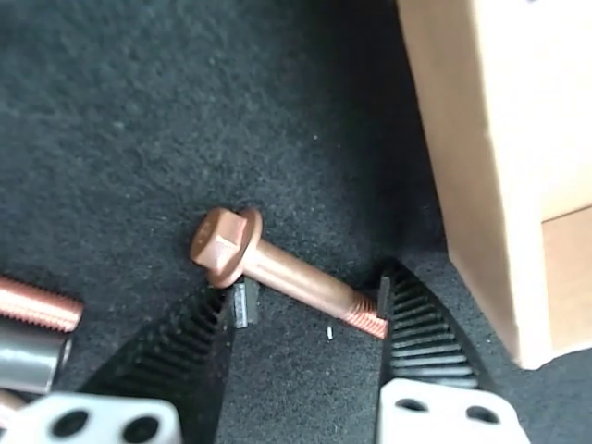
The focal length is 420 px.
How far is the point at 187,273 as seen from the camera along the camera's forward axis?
0.413ft

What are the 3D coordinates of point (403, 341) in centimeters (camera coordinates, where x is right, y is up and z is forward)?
(2.4, -2.7, 9.2)

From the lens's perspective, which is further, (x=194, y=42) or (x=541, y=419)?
(x=541, y=419)

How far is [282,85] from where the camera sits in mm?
104

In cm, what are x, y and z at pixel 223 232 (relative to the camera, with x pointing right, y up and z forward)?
(-1.9, -0.4, 11.0)

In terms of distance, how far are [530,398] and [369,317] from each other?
71mm

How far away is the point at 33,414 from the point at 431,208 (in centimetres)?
10.2

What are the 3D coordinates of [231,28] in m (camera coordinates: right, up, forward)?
(-0.015, 0.045, 0.099)

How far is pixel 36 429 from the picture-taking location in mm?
68

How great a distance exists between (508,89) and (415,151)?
47 mm

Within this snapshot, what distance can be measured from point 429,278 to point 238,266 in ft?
0.192

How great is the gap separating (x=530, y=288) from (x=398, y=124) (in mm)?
50

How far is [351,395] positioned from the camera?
0.146m

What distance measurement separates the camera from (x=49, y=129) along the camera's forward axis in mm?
108

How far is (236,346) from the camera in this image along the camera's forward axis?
13.8 cm

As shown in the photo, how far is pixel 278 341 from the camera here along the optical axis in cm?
13.7

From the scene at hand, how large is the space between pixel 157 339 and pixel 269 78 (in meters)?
0.067

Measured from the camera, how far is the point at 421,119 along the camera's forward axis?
108 millimetres

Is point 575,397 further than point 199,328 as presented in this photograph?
Yes

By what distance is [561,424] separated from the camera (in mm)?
152
